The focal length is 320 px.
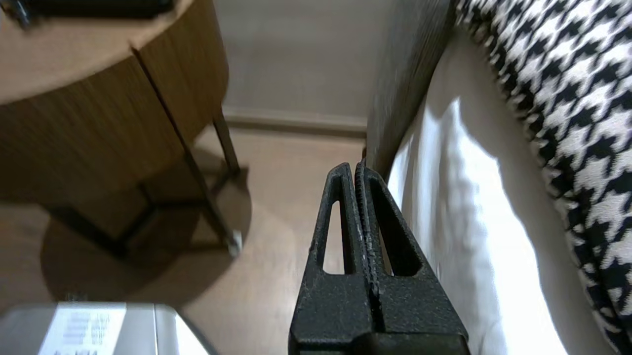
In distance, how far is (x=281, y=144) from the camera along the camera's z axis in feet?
3.568

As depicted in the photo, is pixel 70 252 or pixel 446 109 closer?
pixel 446 109

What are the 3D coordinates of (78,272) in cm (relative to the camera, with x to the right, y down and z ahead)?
(-63.8, 24.6, 84.2)

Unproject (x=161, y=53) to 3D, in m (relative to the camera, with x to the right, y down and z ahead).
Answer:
(-0.161, -0.129, 0.324)

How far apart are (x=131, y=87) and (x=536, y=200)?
367 mm

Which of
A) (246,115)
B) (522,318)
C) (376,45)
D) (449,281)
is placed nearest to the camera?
(522,318)

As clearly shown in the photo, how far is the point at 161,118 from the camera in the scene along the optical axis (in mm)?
371

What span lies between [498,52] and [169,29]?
0.303 m

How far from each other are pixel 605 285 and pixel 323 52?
0.709 metres

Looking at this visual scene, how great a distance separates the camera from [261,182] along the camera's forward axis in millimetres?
1002

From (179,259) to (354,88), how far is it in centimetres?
65.8

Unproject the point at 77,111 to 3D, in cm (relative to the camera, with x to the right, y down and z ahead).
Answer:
(-22.4, -6.4, 29.4)

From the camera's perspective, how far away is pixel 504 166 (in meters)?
0.243

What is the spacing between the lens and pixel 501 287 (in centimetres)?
21.0

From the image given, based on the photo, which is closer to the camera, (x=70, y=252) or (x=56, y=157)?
(x=56, y=157)

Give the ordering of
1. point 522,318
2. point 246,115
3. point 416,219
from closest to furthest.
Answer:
1. point 522,318
2. point 416,219
3. point 246,115

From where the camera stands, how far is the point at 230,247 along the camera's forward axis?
0.869 metres

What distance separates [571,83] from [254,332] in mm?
790

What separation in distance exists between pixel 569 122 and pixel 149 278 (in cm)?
93.2

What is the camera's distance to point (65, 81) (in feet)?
0.894

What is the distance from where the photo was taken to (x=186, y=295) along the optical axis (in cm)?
82.1

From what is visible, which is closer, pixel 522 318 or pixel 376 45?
pixel 522 318

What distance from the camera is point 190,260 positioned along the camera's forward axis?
0.870m
